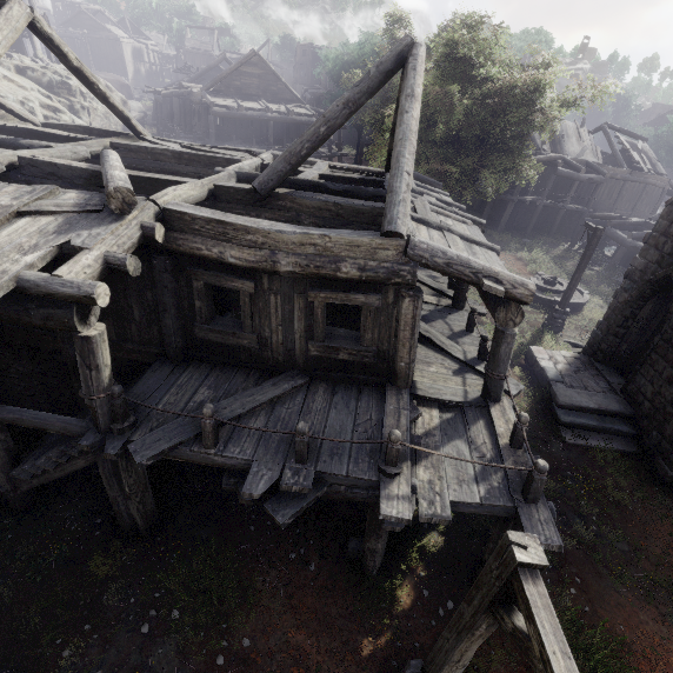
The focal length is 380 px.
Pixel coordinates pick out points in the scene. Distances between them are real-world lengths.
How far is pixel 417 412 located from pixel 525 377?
8533 millimetres

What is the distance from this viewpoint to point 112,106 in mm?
12361

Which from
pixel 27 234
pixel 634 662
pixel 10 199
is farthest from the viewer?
pixel 634 662

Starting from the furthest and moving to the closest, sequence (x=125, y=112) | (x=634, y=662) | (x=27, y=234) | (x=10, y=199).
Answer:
(x=125, y=112) > (x=634, y=662) > (x=10, y=199) > (x=27, y=234)

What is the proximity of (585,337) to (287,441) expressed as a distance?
16.8 metres

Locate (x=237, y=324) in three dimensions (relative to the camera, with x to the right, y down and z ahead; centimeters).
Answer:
(-208, -24, 793)

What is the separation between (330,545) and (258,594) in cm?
170

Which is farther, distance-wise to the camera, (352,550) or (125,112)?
(125,112)

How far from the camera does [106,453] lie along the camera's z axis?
591 centimetres

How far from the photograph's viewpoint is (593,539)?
8.84 metres

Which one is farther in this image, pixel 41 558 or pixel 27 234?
pixel 41 558

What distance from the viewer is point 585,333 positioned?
17871mm

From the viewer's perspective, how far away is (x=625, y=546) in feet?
29.3

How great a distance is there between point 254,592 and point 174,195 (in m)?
7.69

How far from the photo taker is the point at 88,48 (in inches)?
2198

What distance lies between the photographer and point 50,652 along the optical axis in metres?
5.79

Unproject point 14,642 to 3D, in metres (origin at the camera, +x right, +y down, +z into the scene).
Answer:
(-5.13, 4.90, 5.86)

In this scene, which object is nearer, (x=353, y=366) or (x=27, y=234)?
(x=27, y=234)

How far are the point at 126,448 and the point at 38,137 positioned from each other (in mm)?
12294

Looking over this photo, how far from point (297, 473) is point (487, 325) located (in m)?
12.6

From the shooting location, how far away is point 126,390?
7.56 metres

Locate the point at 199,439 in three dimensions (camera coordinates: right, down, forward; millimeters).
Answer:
(-2316, 1753, 6326)

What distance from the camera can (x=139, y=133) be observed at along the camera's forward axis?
544 inches
